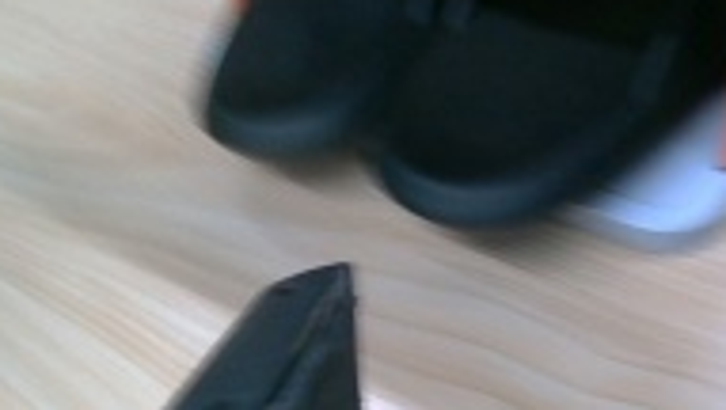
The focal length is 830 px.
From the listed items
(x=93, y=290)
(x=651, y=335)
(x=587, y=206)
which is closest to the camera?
(x=651, y=335)

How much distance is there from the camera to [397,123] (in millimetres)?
278

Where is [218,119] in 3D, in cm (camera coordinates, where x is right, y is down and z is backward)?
(-4.9, -3.0, -31.3)

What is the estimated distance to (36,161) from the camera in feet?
1.258

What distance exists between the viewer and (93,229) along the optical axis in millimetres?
344

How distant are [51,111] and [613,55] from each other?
0.849 ft

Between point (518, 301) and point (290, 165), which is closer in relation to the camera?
point (518, 301)

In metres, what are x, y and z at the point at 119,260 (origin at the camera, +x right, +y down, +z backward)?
(-0.088, 0.021, -0.329)

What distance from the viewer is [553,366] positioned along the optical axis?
23.9 centimetres

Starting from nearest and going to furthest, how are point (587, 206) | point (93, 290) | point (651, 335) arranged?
point (651, 335)
point (587, 206)
point (93, 290)

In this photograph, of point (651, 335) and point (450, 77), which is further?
point (450, 77)

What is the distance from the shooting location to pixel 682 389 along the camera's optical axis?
0.723 feet

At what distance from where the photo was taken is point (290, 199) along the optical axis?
12.55 inches

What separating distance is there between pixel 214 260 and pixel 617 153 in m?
0.151

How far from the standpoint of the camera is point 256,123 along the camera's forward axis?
30.2 cm

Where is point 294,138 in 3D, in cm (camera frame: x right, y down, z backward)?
(-2.2, -2.3, -29.8)

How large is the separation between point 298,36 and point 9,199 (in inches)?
5.69

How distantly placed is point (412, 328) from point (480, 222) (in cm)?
4.3

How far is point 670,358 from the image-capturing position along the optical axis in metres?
0.227

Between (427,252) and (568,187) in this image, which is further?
(427,252)

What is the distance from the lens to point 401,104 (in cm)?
28.3

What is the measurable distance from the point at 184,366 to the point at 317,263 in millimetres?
55
